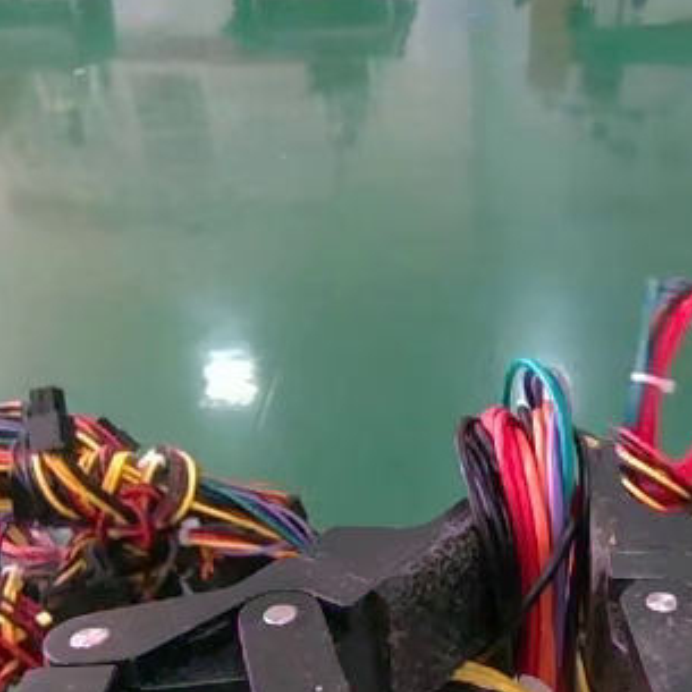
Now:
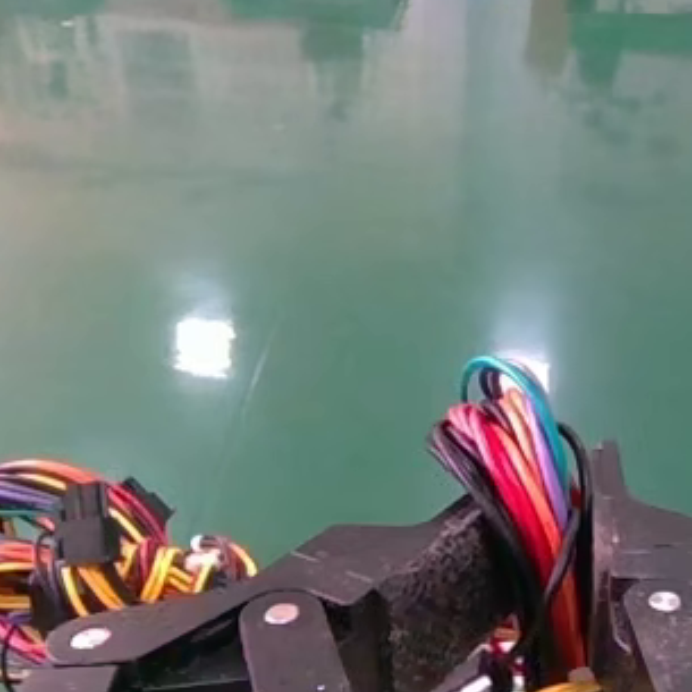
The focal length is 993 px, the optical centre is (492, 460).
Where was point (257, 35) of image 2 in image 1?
[264, 71]
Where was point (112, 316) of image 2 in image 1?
[135, 347]
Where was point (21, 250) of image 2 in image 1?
[45, 290]
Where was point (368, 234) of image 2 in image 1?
[380, 255]
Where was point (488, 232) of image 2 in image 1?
[498, 246]
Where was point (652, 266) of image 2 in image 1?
[661, 269]
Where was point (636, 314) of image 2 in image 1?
[647, 316]
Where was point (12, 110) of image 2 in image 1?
[32, 157]
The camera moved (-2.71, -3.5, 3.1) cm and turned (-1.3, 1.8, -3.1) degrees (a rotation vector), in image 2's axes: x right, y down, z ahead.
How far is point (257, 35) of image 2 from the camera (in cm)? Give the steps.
Same point in image 1: (264, 71)
Lens distortion: small
With the camera's turn undone = (264, 71) rotated by (1.3, -1.8, 3.1) degrees = (251, 29)
Disparity in x = 251 - 257 = -6 px, too small to triangulate
Depth ≈ 373.4 cm
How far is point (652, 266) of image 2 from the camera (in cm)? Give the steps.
Same point in image 1: (661, 269)
Lens distortion: small
With the camera's turn undone = (661, 269) rotated by (1.3, -1.8, 3.1) degrees = (640, 255)
Disparity in x = 640 - 652 = -12 px
Pixels from centre = 640 - 492 = 148 px
Depth = (focal length * move right - pixels from centre * move ahead) / disparity = (993 * (-2.71) - 148 * 3.1) / (-12) = (-2691.03 - 458.8) / (-12) = -3149.83 / (-12) = 262.5 cm
